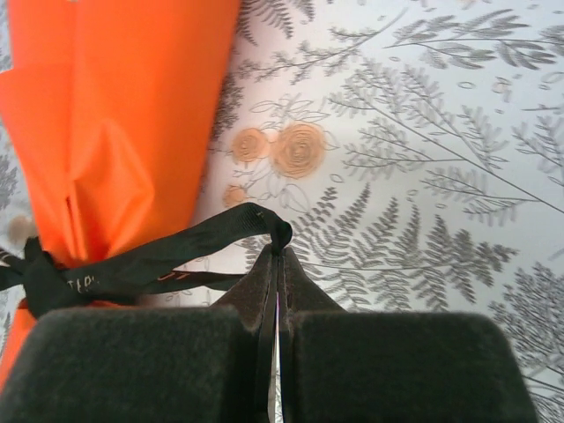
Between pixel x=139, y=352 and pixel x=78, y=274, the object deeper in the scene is pixel x=78, y=274.
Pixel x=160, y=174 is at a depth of 0.217 m.
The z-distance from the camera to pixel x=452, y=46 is 0.204 m.
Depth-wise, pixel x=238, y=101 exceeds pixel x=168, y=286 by 0.070 m.
